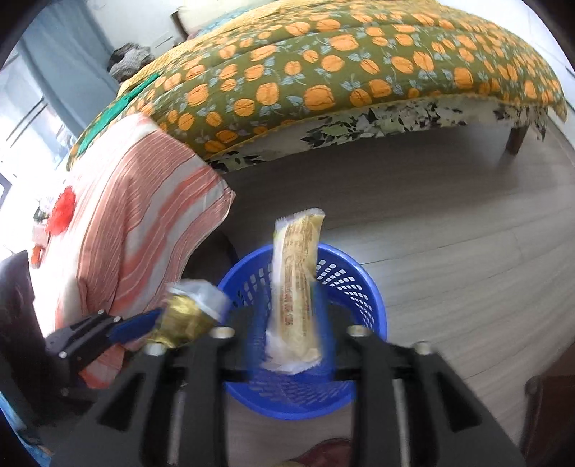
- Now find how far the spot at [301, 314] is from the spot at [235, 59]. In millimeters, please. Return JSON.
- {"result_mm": 457}
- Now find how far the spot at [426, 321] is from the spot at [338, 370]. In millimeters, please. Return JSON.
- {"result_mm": 496}
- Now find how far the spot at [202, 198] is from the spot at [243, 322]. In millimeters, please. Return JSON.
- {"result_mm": 381}
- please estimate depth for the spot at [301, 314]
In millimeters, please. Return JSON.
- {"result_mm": 108}
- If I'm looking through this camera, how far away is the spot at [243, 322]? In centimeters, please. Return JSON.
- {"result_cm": 8.6}
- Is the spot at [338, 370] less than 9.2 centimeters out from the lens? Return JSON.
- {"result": true}
